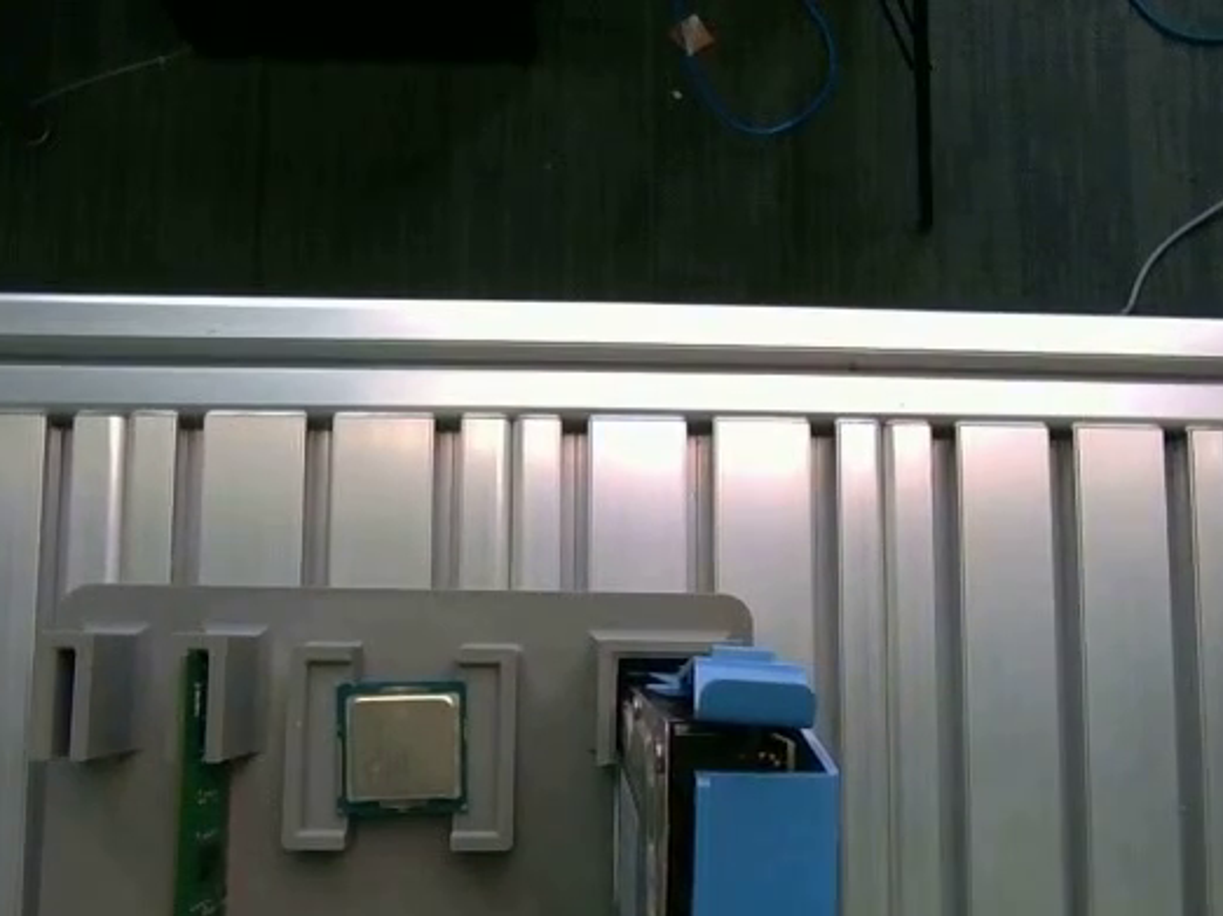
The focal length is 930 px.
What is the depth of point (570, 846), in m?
0.274
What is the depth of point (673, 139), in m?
1.141
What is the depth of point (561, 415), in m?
0.293
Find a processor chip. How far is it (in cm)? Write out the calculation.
Position in the image: (397, 727)
Opposite edges: (399, 684), (403, 810)
Span in the image = √((403 - 399)² + (810 - 684)²) = 126 px
True span ≈ 3.6 cm
Depth = focal length × true span / span in the image = 930 × 3.6 / 126 = 26.6 cm
